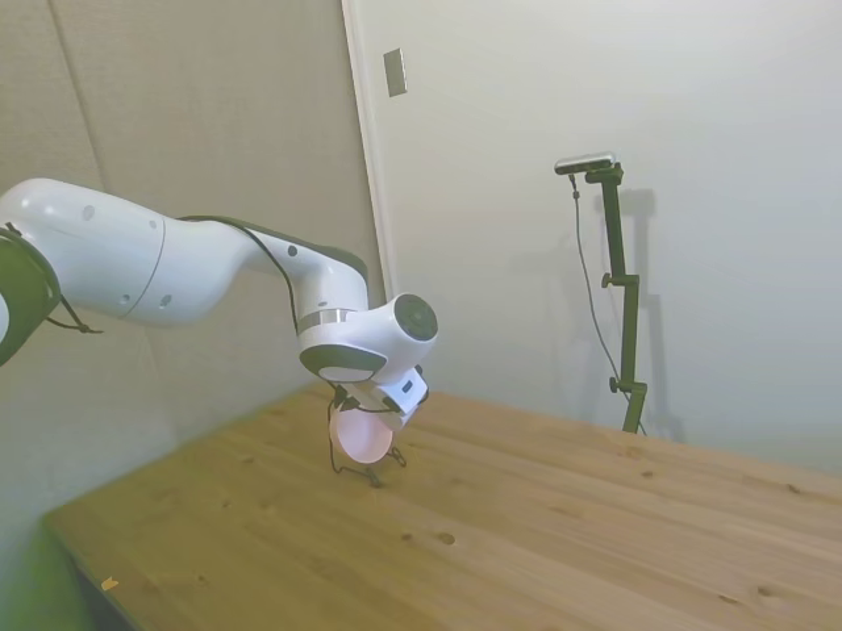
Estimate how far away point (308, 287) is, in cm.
67.8
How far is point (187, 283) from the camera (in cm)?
48.3
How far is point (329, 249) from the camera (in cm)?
69.2
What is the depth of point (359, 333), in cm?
64.3
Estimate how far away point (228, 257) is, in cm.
53.4
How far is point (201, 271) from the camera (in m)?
0.495
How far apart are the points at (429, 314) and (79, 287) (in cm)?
38.4
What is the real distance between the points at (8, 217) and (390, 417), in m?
0.553
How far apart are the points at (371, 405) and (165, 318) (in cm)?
40.4
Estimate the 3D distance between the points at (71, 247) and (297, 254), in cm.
26.6
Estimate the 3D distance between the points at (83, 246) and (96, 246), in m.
0.009
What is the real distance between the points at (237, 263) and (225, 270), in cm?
3.1
